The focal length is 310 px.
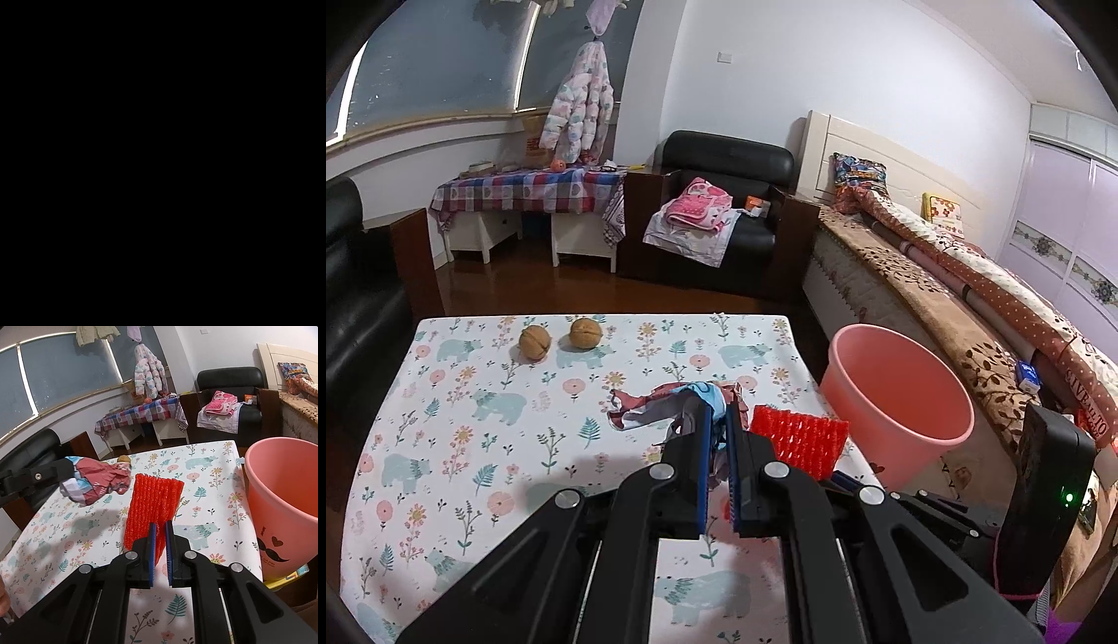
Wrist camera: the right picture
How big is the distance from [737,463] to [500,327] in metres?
0.355

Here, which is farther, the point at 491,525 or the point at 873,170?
the point at 873,170

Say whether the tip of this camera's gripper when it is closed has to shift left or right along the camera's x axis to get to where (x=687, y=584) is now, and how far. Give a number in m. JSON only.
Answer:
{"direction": "left", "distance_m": 0.021}

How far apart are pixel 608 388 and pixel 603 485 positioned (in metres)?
0.104

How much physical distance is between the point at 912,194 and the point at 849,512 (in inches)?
93.58

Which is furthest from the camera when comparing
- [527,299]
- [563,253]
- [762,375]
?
[563,253]

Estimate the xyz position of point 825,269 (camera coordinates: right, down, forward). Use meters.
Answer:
(0.460, -0.285, 1.242)

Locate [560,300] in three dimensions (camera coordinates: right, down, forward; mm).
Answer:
(-730, -168, 1272)

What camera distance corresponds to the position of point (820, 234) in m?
1.342

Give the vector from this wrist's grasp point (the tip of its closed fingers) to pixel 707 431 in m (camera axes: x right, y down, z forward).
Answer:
(-0.003, -0.003, -0.033)

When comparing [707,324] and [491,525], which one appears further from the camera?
[707,324]

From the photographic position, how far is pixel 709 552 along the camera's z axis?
17.5 cm

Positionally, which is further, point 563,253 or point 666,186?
point 563,253

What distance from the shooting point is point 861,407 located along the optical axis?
27.6 centimetres

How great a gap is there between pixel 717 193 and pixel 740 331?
1.302 metres

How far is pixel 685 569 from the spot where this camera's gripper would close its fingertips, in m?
0.128

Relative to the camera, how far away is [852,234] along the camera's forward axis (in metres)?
1.126

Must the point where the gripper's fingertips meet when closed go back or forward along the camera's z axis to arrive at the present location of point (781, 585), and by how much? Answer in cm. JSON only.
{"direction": "forward", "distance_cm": 2.6}

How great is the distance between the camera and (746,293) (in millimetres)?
1514

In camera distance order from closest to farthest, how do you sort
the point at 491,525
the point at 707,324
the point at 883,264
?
the point at 491,525 → the point at 707,324 → the point at 883,264

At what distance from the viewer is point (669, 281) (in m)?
1.491

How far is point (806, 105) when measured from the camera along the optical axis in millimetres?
1536

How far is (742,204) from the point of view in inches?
62.77

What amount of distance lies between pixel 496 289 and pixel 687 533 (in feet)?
5.468

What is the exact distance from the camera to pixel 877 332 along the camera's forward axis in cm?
41.4

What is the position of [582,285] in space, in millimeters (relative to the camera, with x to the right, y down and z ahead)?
(-682, -248, 1391)

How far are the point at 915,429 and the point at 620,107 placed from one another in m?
2.141
